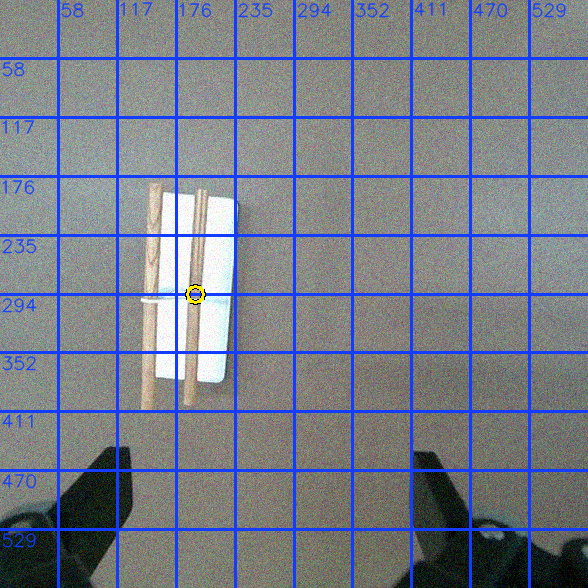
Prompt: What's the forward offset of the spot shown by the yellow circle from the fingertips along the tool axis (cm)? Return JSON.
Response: {"result_cm": 36.0}

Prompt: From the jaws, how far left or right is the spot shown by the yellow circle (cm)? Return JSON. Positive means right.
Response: {"right_cm": -10.7}

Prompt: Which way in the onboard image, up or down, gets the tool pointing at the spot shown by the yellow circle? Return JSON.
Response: {"result": "up"}

